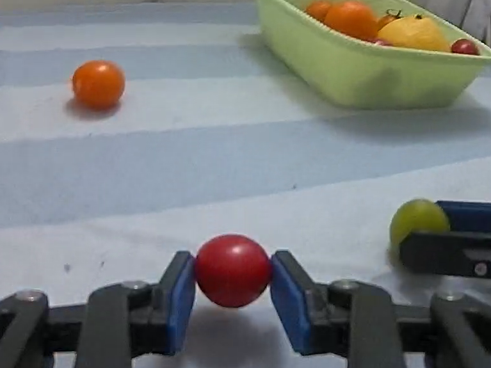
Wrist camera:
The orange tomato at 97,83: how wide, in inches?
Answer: 1.2 in or so.
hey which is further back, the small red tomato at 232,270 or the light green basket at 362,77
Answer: The light green basket is the more distant one.
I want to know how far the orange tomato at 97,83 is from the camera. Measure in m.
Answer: Roughly 0.260 m.
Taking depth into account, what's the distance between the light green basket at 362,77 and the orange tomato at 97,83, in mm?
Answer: My estimate is 171 mm.
